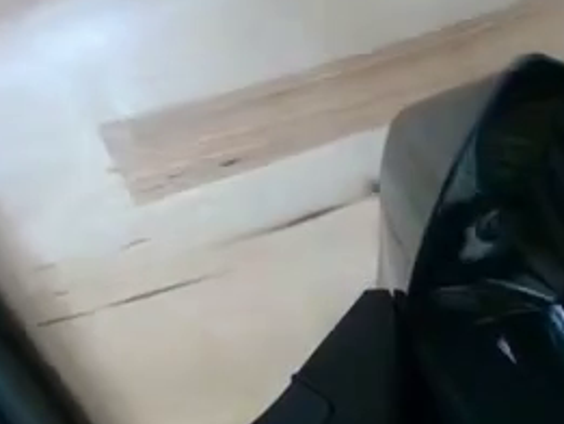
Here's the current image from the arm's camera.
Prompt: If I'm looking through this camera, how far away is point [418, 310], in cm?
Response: 9.5cm

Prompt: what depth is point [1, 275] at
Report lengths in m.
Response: 0.201m

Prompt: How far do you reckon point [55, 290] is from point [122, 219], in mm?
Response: 31mm

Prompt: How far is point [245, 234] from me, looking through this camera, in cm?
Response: 19.3cm

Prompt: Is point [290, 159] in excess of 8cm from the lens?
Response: yes

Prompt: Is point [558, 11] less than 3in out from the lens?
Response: no

